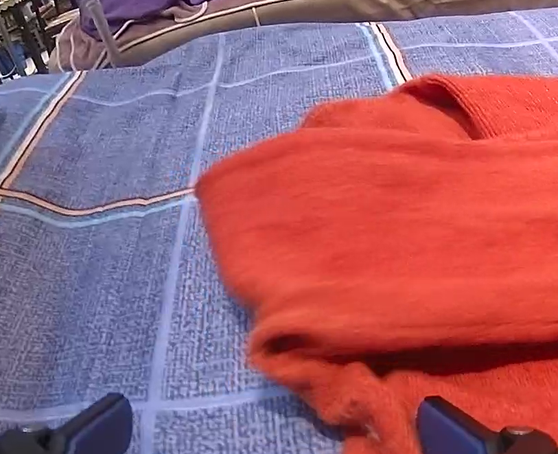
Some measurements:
How far does pixel (329, 40) lie from the point of view of this shot?
A: 48.6 cm
B: 122.4 cm
C: 77.1 cm
D: 194.2 cm
A
Estimate the camera's range to pixel (14, 230).
A: 16.3 cm
B: 31.4 cm
B
In this picture, how far from the camera is pixel (144, 86)?
A: 6.2 cm
B: 12.3 cm
C: 24.1 cm
D: 47.2 cm
D
How far does pixel (438, 208) lie from the point of view of this shot?
A: 22.4 cm
B: 13.4 cm
A
Quick one: depth of pixel (15, 287)?
A: 13.4 cm
B: 28.2 cm
B
